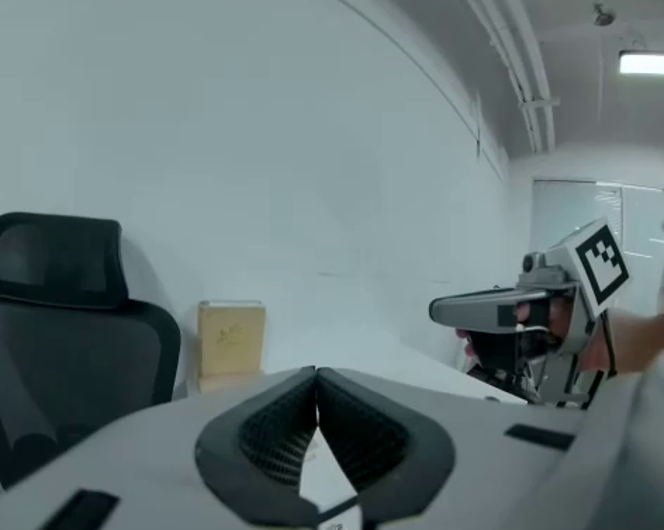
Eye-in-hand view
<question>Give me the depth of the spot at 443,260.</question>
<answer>112 centimetres</answer>
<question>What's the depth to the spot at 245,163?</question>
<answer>51 centimetres</answer>
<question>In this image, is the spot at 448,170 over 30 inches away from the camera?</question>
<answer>Yes</answer>
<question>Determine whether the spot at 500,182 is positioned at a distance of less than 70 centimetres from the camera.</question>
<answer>No</answer>
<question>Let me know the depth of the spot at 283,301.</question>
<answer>62 centimetres</answer>
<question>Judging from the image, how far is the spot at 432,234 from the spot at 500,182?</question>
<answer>145 centimetres</answer>
